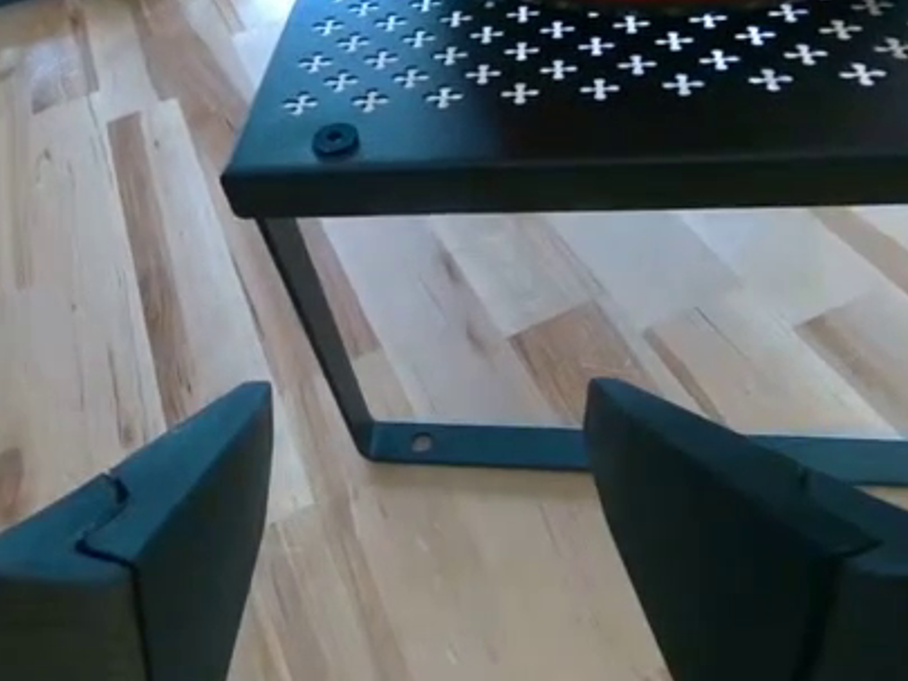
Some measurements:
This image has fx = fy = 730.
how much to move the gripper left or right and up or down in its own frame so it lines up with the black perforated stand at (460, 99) right 0.7cm, then up 3.7cm
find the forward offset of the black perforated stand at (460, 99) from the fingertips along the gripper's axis 6.2cm
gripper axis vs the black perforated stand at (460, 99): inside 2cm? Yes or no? no
